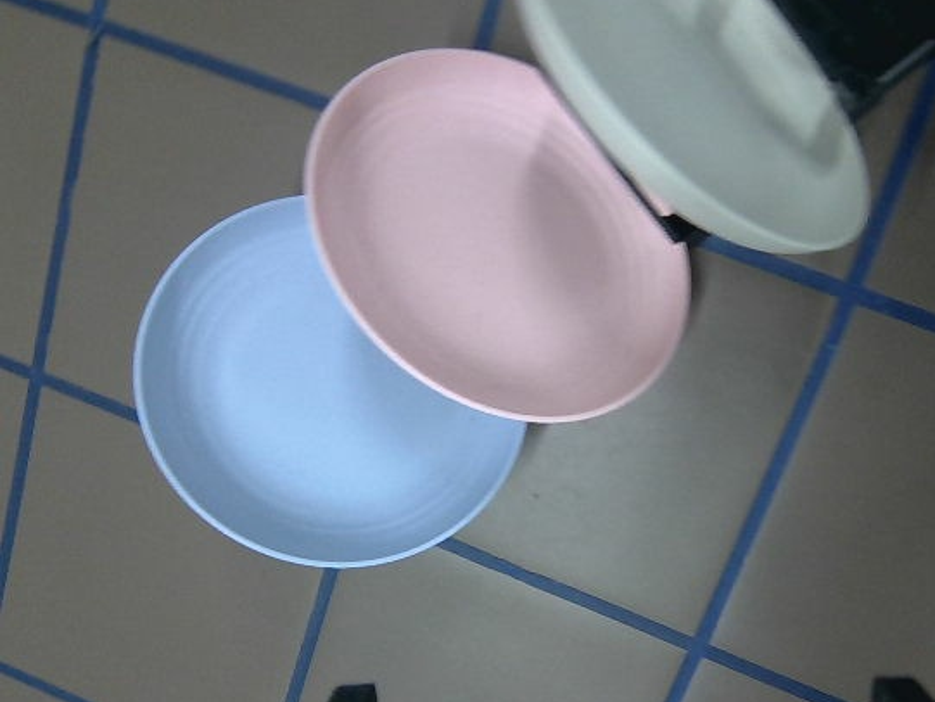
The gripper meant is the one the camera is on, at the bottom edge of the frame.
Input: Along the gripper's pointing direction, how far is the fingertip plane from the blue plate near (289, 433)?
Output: That'd be 31.5 centimeters.
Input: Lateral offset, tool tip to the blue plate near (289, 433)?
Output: Just about 17.3 centimeters to the left.
